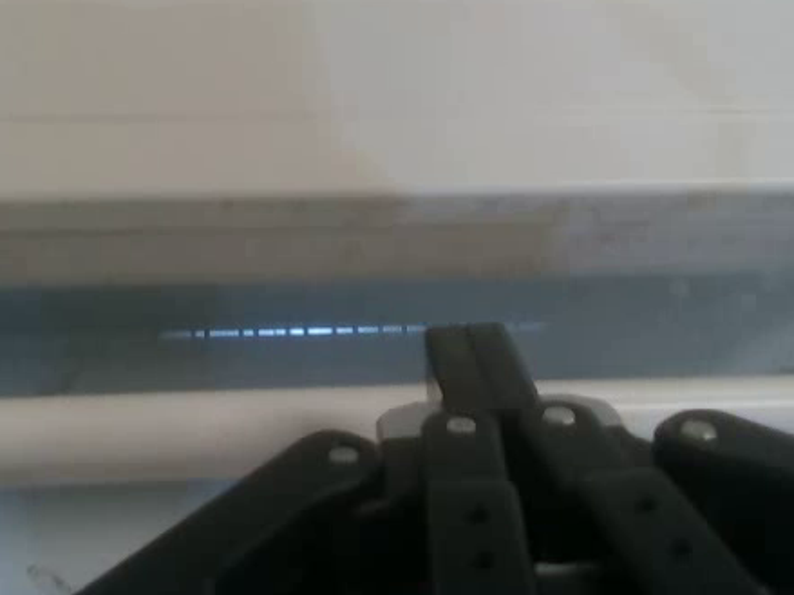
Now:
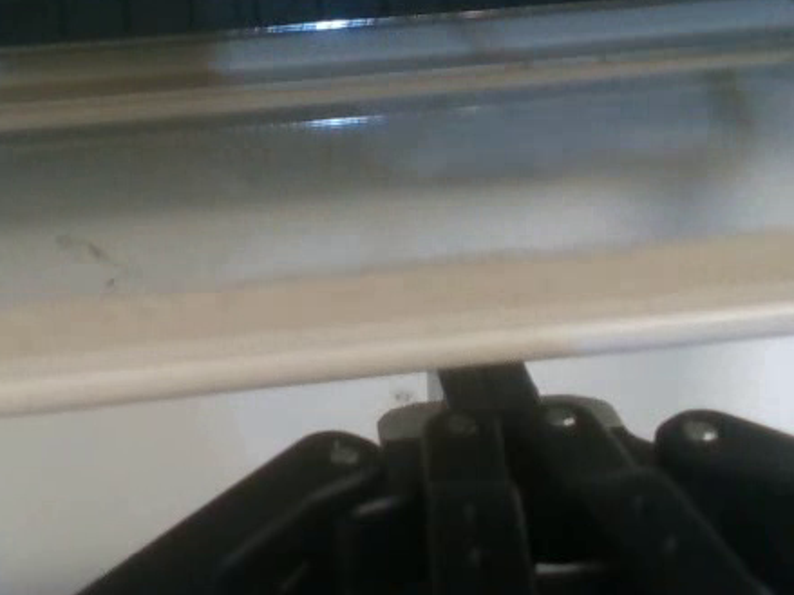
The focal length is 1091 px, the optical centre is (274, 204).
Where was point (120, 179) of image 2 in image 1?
[82, 520]
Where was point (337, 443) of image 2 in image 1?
on the gripper
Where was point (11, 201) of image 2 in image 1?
out of view
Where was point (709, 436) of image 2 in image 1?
on the gripper
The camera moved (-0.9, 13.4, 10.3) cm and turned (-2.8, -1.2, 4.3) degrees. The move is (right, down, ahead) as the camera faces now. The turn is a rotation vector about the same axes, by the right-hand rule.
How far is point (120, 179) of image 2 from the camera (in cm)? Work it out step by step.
Match in image 1: (82, 520)
Lens distortion: small
Corrected for the turn = (82, 520) rotated by (2.8, 1.2, -4.3) degrees = (130, 474)
Disparity in y = 474 − 179 = 295 px
Pixels from centre = 474 − 204 = 270 px
Depth = (focal length × move down − pixels from centre × move ahead) ÷ disparity = (1091 × 13.4 − 270 × 10.3) ÷ 295 = (14619.4 − 2781) ÷ 295 = 11838.4 ÷ 295 = 40.1 cm
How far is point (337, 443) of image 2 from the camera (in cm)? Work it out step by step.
Match in image 1: it moves with the camera, so can't triangulate
Estimated depth ≈ 13.4 cm
